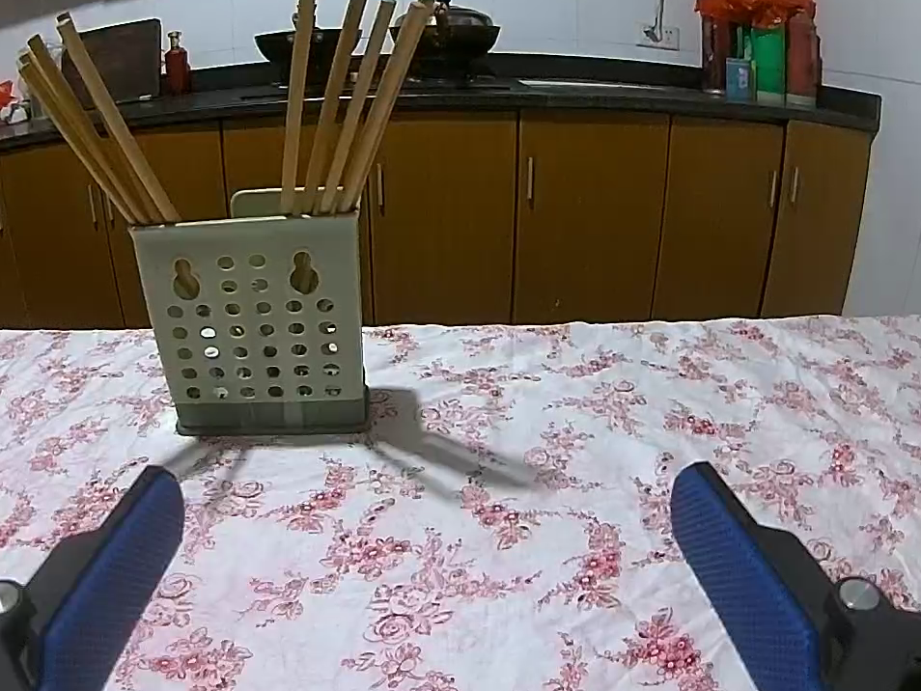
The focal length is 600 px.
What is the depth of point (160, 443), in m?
0.359
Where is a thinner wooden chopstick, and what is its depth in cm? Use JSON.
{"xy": [419, 12], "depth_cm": 24.4}
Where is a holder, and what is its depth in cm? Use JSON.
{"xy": [252, 299], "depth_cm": 33.5}
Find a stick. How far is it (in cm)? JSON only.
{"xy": [354, 103], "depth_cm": 27.5}
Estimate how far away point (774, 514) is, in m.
0.282
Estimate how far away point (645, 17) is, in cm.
185.3
